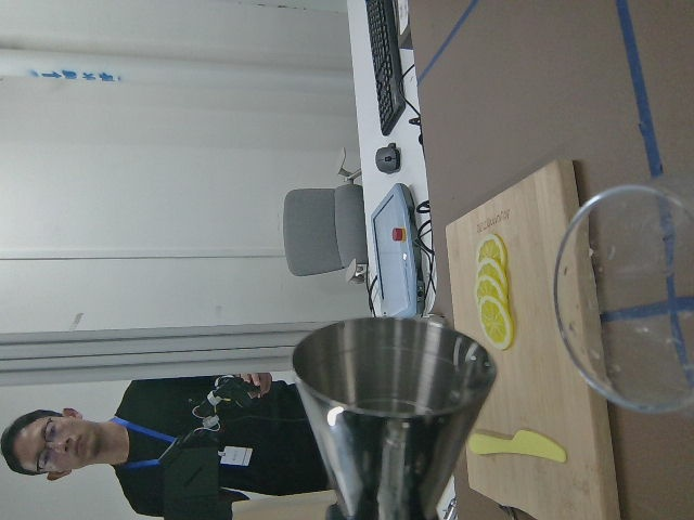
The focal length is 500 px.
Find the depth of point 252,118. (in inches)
109.4 in.
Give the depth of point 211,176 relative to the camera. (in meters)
2.677 m.
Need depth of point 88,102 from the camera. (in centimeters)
261.0 cm.
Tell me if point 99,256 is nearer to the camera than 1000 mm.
No.
